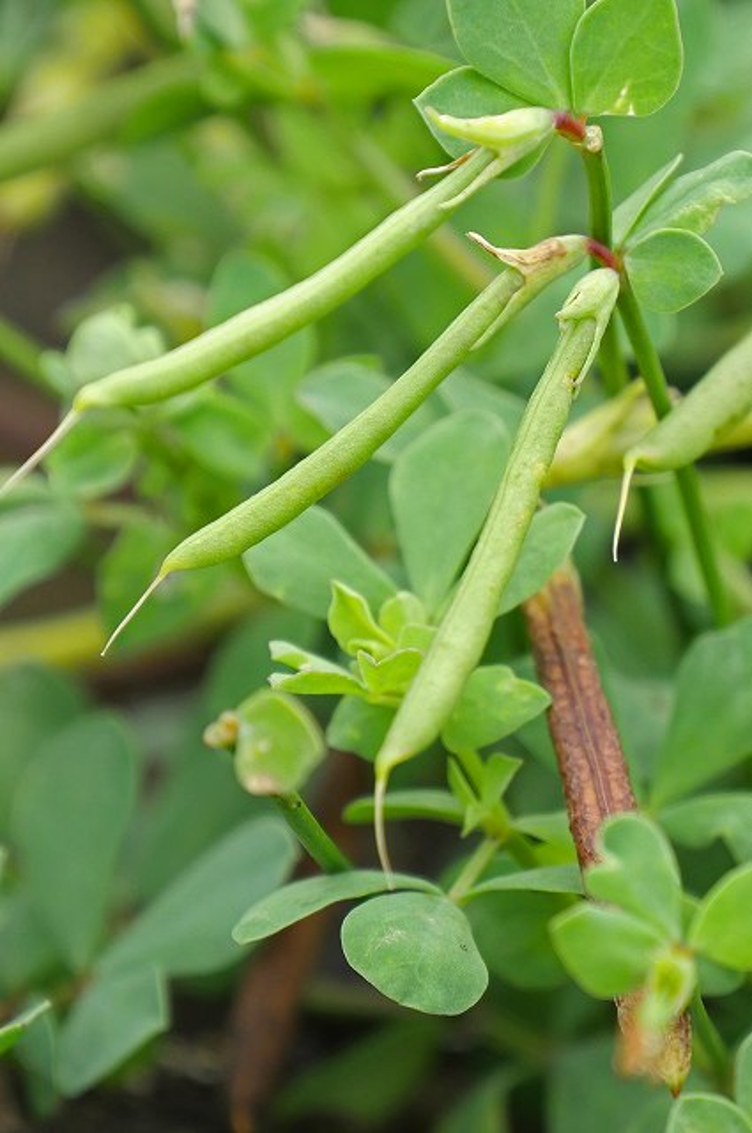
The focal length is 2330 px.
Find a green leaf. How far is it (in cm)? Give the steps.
Pixel: (75, 831)
Edges: (61, 956), (89, 716)
Size in pixels = sqrt((89 - 61)^2 + (956 - 716)^2) = 242 px
Physical size: about 1.4 cm
Depth = focal length * physical size / size in pixels = 2330 * 1.4 / 242 = 13.5 cm
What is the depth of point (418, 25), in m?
0.15
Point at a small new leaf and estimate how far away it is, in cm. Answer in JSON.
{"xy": [637, 873], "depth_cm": 9.0}
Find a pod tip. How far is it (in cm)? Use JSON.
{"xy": [621, 507], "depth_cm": 10.1}
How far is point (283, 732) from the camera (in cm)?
10.3
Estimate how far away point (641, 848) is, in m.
0.09
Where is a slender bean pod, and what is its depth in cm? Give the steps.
Pixel: (498, 533)
Edges: (381, 857), (609, 273)
Size in pixels = sqrt((609 - 381)^2 + (857 - 273)^2) = 627 px
Physical size: about 2.6 cm
Depth = focal length * physical size / size in pixels = 2330 * 2.6 / 627 = 9.7 cm
